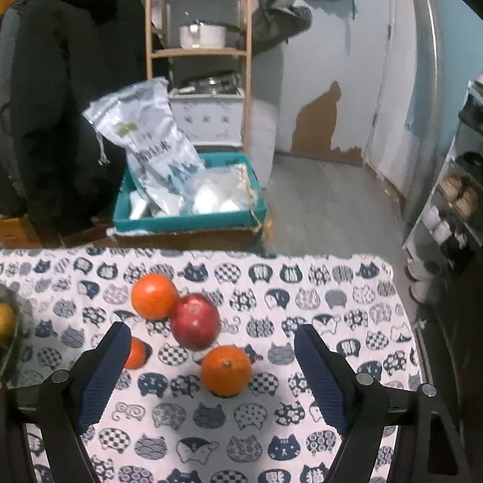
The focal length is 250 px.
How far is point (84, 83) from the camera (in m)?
0.439
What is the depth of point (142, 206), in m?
0.609
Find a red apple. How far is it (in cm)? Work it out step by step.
Position in the image: (194, 319)
Opposite edges: (184, 346), (207, 298)
Size in the image = sqrt((207 - 184)^2 + (346 - 298)^2) = 53 px
Physical size ≈ 7.0 cm
Depth = focal length * physical size / size in the image = 250 * 7.0 / 53 = 33.0 cm
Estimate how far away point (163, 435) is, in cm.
25.1
